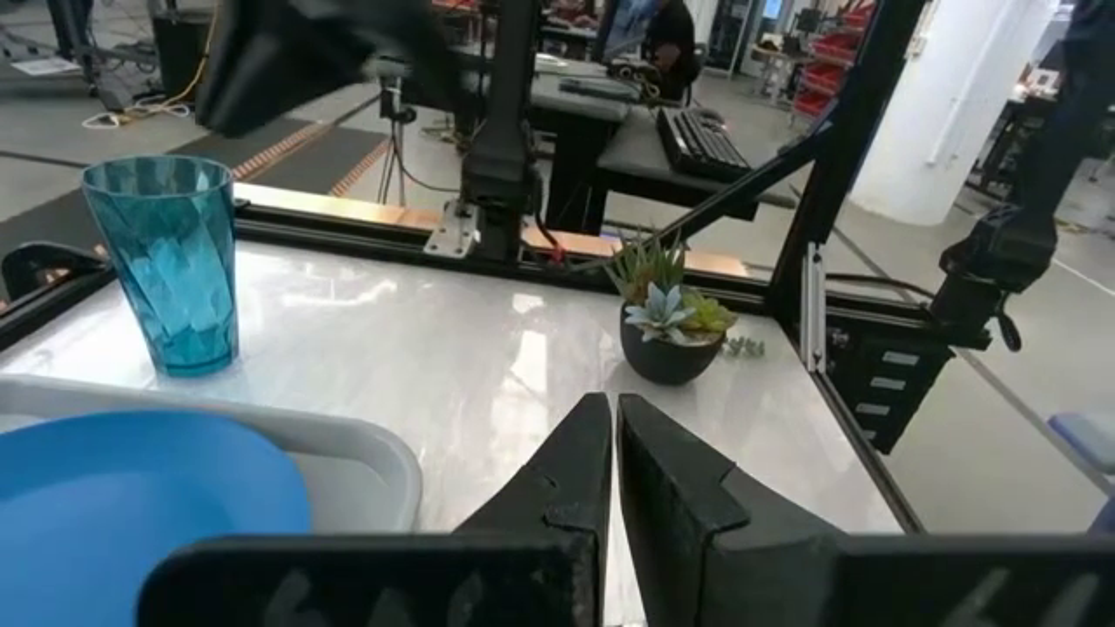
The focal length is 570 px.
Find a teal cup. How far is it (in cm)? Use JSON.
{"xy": [166, 262], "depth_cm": 40.8}
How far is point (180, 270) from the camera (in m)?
0.416
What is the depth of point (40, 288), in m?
0.496
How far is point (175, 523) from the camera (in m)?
0.334
